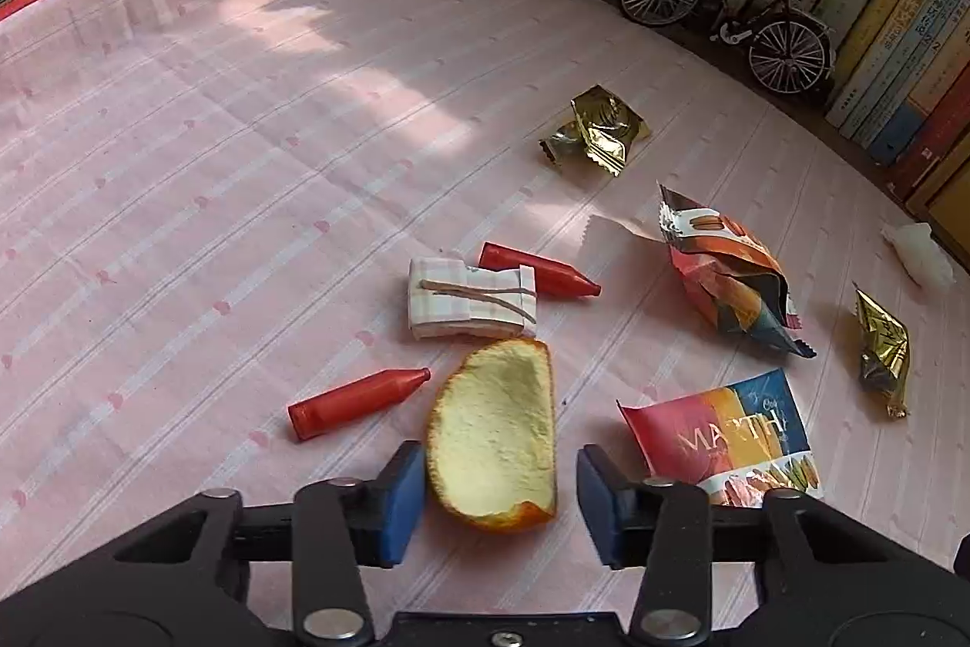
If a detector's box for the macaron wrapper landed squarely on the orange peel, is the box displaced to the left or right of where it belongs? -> left
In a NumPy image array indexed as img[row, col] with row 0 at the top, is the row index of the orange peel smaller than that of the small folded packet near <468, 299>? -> no
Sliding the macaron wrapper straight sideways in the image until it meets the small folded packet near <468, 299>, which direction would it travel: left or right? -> left
